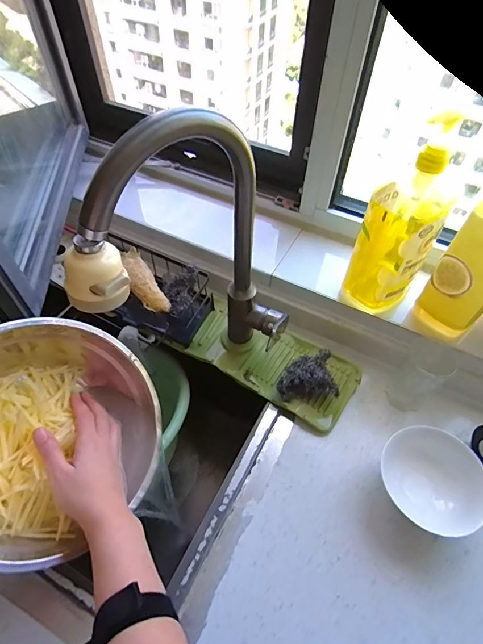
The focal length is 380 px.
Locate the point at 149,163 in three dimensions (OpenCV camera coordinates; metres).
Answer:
(-0.189, -0.327, 0.780)

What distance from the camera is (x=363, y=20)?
0.46 metres

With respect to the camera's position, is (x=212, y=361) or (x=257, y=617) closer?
(x=257, y=617)

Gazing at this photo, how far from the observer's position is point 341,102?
0.53 m

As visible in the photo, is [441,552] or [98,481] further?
[441,552]

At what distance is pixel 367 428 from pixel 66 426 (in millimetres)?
421

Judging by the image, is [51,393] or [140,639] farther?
[51,393]

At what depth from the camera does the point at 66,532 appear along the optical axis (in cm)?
40.6

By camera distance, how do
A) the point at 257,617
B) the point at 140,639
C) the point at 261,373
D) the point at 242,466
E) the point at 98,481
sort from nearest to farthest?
the point at 140,639 < the point at 98,481 < the point at 257,617 < the point at 242,466 < the point at 261,373

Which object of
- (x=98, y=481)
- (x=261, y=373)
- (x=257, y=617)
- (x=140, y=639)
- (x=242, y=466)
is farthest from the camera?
(x=261, y=373)

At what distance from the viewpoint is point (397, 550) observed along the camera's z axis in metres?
0.48

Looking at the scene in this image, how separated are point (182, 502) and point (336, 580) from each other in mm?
338

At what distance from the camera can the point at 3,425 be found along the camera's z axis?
417 millimetres

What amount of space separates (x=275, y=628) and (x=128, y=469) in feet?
0.81

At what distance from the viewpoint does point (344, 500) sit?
20.10 inches

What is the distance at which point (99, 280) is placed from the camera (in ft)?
1.02

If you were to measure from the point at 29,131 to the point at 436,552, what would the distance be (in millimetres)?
991

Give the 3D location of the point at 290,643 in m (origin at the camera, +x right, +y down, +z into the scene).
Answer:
(0.054, 0.359, 0.422)

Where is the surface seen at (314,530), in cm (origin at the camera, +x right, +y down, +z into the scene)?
(9.4, 27.0, 48.9)

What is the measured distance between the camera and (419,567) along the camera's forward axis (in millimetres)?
468

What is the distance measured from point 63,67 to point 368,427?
2.709 feet

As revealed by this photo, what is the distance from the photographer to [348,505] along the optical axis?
50.6 centimetres

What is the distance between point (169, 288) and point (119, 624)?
415 mm
